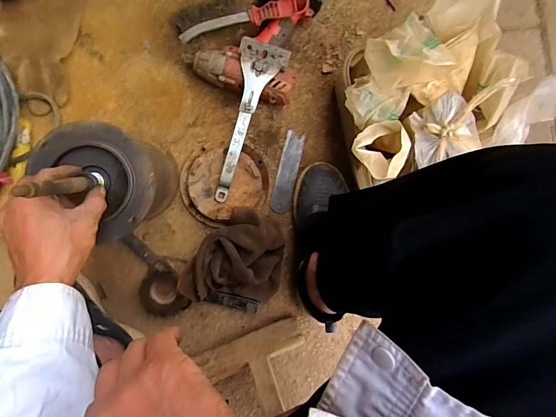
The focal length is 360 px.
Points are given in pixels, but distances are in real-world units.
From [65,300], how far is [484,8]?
62.0 centimetres

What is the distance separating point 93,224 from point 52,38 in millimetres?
392

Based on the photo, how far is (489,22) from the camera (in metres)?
0.50

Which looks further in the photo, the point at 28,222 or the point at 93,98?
the point at 93,98

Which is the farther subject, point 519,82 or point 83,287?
point 83,287

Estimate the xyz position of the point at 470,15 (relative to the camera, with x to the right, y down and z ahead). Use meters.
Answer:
(0.269, -0.272, 0.489)

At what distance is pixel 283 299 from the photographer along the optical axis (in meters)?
0.67

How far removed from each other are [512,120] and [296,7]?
38.3cm

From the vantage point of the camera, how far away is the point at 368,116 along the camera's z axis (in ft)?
1.67

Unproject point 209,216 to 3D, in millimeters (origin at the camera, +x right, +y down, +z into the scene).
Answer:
(-118, 12, 605)

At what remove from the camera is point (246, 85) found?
56.3 cm

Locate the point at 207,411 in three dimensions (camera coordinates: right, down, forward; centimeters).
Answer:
(-4.2, 11.8, 21.5)

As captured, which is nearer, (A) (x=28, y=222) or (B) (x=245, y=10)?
(A) (x=28, y=222)

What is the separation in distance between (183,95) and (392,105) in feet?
1.14

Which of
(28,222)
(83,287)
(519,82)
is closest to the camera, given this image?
(28,222)

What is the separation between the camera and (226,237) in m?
0.58

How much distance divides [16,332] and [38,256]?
0.07 metres

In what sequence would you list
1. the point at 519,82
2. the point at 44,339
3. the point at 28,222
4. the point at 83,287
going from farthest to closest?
the point at 83,287
the point at 519,82
the point at 28,222
the point at 44,339

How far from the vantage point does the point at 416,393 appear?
22.1 cm

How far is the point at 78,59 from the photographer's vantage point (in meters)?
0.58

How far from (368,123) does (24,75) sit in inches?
22.03

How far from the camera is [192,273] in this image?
0.59 metres

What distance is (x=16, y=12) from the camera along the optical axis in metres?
0.55
